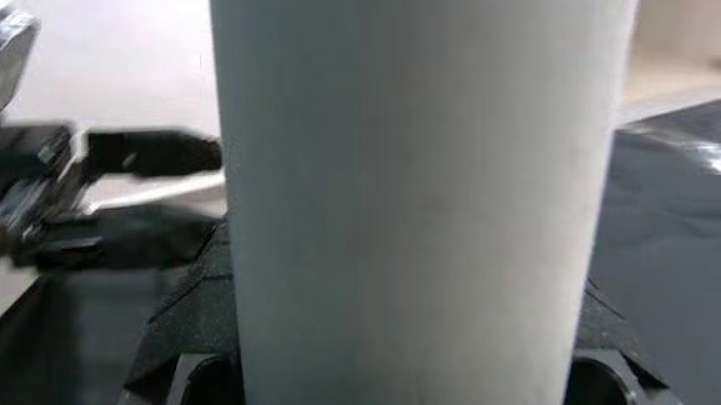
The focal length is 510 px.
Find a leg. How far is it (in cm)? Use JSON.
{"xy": [422, 143], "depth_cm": 4.7}
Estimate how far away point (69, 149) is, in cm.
25.0
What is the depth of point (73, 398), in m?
0.266
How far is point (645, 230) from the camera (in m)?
0.411
